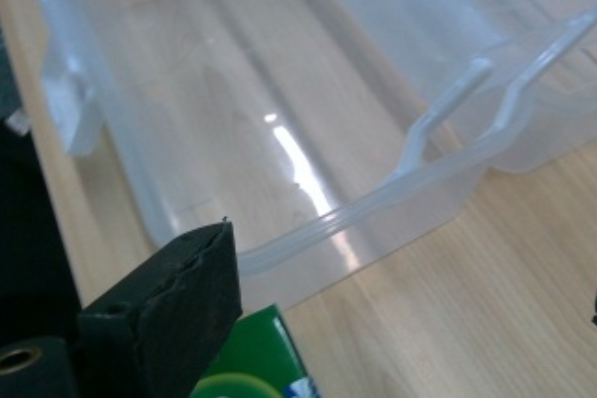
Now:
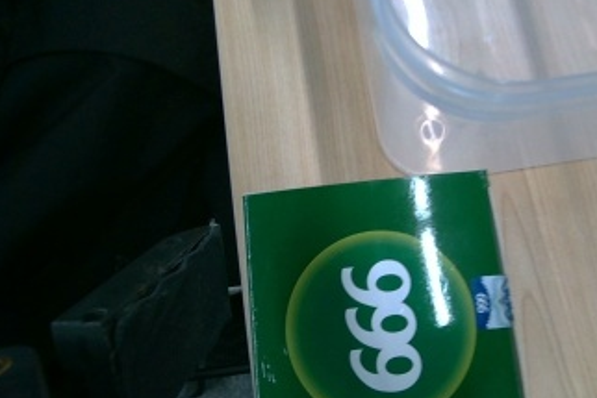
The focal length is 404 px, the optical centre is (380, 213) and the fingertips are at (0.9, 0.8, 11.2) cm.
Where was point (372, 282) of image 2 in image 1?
out of view
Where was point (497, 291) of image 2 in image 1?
[305, 390]
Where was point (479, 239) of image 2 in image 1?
[281, 356]
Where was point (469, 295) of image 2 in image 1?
out of view
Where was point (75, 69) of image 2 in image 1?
out of view
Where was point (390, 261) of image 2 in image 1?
out of view
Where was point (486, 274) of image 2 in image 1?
[294, 381]
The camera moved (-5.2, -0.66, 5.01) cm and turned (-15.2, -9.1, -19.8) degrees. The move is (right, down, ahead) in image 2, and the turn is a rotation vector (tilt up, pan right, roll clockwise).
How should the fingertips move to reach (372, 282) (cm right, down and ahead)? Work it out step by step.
In image 1: out of view, so can't triangulate
Estimated depth: about 11.6 cm
Right of the camera = (x - centre x) * depth / focal length = (372 - 380) * 11.6 / 404 = -0.2 cm
Down from the camera = (y - centre y) * depth / focal length = (282 - 213) * 11.6 / 404 = 2.0 cm
Offset = (right, down, depth) - fingertips = (-0.2, 2.0, 11.6) - (0.9, 0.8, 11.2) = (-1.1, 1.2, 0.4) cm
Would closing now pinch that exact spot? maybe
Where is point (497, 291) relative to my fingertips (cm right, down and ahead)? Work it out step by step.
In image 1: (305, 390)
Lens distortion: small
With the camera's turn undone = (305, 390) rotated by (15.2, 9.1, 19.8) degrees = (339, 251)
Disparity in x = 339 - 497 = -158 px
Pixels from centre = 339 - 380 = -41 px
Depth = (focal length * move right - pixels from centre * move ahead) / disparity = (404 * (-5.2) - (-41) * 5.01) / (-158) = (-2100.8 - (-205.41)) / (-158) = -1895.39 / (-158) = 12.0 cm
Right of the camera = (x - centre x) * depth / focal length = (497 - 380) * 12.0 / 404 = 3.5 cm
Down from the camera = (y - centre y) * depth / focal length = (291 - 213) * 12.0 / 404 = 2.3 cm
Offset = (right, down, depth) - fingertips = (3.5, 2.3, 12.0) - (0.9, 0.8, 11.2) = (2.6, 1.5, 0.8) cm
Would closing now pinch that exact spot? maybe
